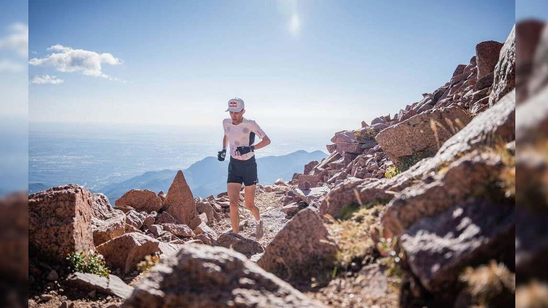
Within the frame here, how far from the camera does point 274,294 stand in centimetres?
235

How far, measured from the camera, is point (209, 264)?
2.51 m

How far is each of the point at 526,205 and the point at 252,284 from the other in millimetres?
1842

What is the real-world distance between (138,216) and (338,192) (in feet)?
22.4

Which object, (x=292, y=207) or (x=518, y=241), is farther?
(x=292, y=207)

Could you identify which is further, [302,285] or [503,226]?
[302,285]

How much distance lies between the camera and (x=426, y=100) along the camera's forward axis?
16.4 meters

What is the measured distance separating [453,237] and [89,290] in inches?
199

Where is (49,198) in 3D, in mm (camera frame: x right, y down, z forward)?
(-3918, 781, 5378)

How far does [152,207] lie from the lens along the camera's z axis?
1113 cm

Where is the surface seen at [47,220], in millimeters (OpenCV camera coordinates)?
(-3831, 1124, 5212)

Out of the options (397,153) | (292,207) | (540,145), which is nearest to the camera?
(540,145)

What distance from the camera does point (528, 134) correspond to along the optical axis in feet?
4.30

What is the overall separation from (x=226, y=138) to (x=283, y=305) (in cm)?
710

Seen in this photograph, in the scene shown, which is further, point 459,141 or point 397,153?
point 397,153

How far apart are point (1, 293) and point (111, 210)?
7.03 meters

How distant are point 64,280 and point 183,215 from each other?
647 cm

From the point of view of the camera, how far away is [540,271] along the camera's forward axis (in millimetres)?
1171

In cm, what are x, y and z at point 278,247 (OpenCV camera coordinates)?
(6, 121, 398)

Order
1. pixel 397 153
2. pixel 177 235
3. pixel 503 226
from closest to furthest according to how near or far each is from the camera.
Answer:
pixel 503 226 < pixel 397 153 < pixel 177 235

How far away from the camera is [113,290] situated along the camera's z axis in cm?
480

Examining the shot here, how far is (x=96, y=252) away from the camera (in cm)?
583

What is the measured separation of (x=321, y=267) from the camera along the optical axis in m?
3.58
